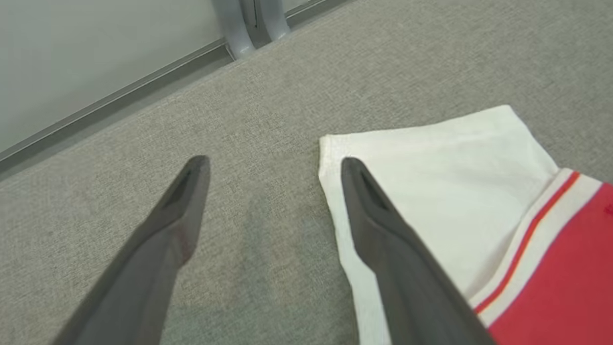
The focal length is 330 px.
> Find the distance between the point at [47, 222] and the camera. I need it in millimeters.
I'd estimate 183 millimeters.
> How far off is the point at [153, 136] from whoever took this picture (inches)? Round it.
I'd say 8 inches.
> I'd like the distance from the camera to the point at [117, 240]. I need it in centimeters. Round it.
About 18 centimeters from the camera.
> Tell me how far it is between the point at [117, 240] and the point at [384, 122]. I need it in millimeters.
My estimate is 176 millimeters.
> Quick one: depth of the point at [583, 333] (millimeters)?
Maybe 176 millimeters.
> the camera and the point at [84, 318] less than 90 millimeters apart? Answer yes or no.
yes
